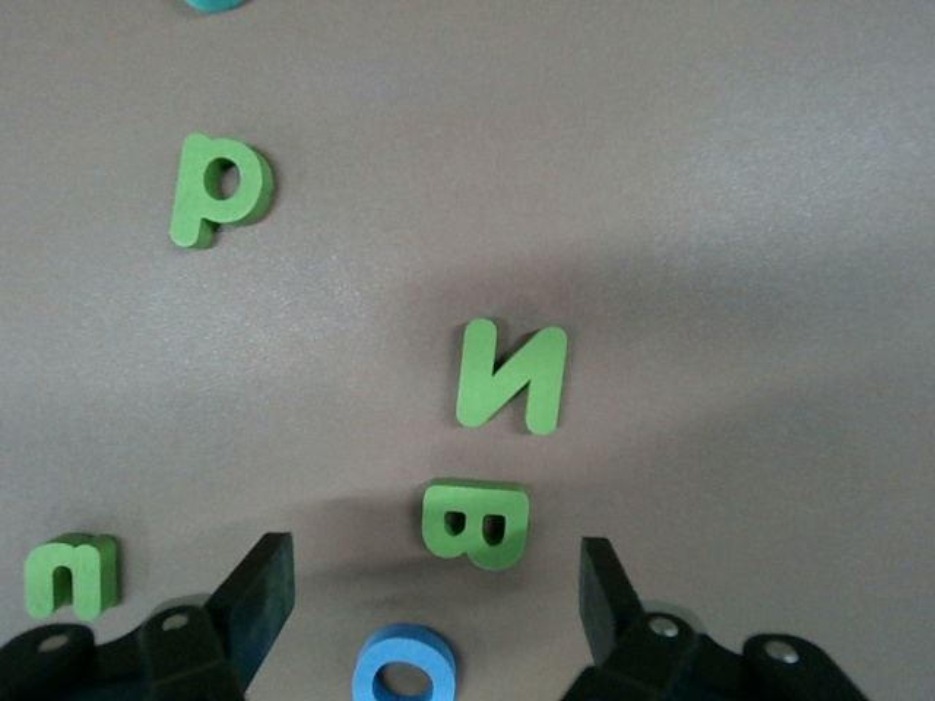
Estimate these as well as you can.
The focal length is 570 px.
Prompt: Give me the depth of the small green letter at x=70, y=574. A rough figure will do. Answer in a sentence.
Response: It's 7 in away.

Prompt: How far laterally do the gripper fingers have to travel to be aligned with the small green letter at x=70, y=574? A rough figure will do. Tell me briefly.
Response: Approximately 5 in to the left.

